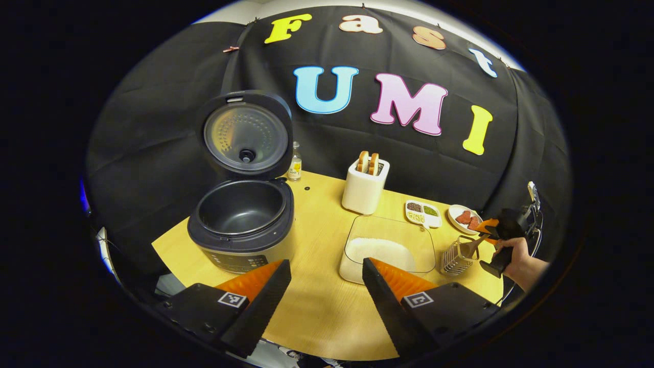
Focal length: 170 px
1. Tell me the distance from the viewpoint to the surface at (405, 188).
Around 77.4 centimeters.
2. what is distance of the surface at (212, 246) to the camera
Around 20.7 centimeters.
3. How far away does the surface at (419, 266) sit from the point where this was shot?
Around 33.7 centimeters.
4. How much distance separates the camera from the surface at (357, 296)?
Around 28.0 centimeters.
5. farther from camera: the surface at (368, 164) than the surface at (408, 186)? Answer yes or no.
No.
